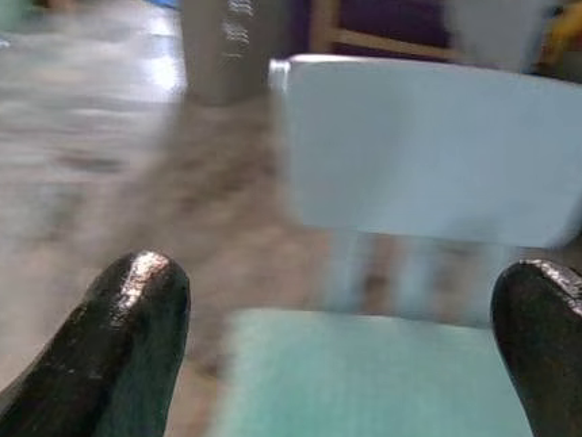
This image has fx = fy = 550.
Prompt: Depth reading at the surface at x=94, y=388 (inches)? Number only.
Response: 2.5

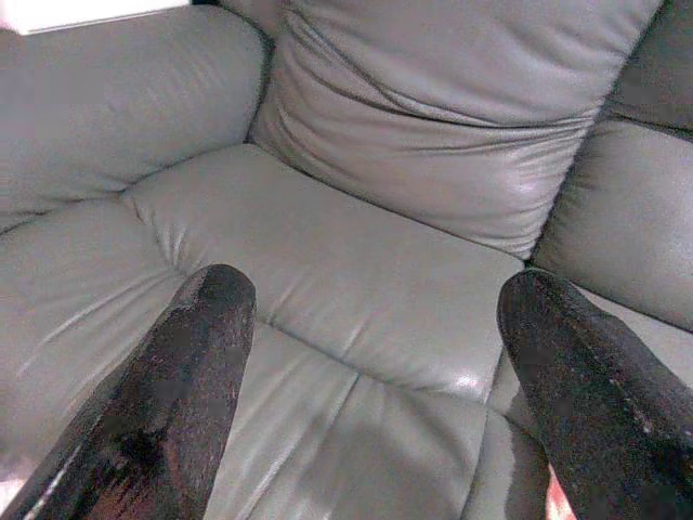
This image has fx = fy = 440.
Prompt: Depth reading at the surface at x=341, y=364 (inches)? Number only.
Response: 19.7

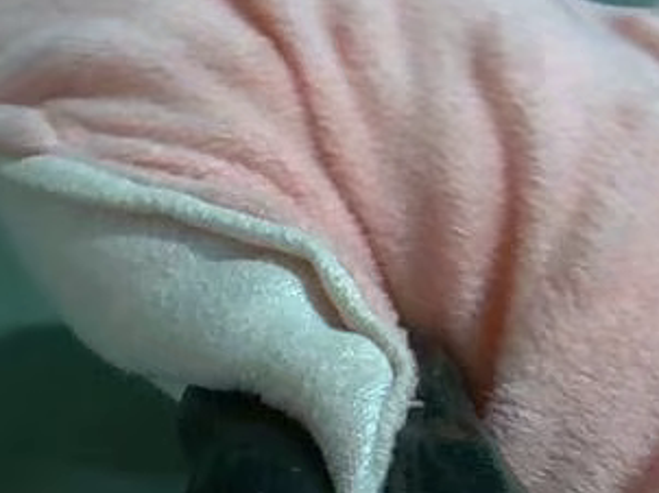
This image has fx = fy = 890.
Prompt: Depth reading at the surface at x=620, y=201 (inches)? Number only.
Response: 4.1

